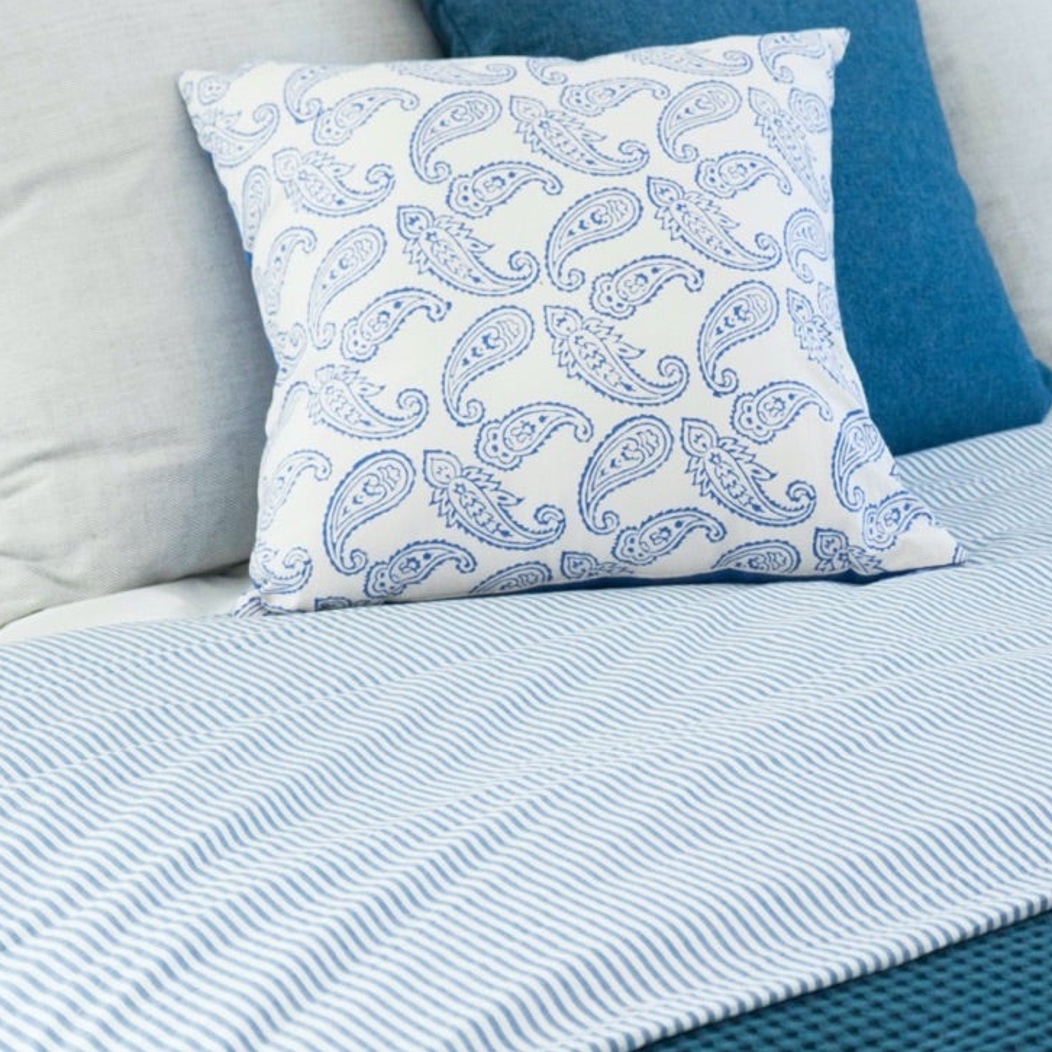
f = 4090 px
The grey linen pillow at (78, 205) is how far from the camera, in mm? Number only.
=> 2660
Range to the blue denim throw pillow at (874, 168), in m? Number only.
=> 2.795
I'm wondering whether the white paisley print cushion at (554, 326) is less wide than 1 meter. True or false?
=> True.
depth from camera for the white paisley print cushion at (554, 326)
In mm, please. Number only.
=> 2535
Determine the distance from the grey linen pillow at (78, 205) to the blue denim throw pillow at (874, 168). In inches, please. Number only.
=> 21.2
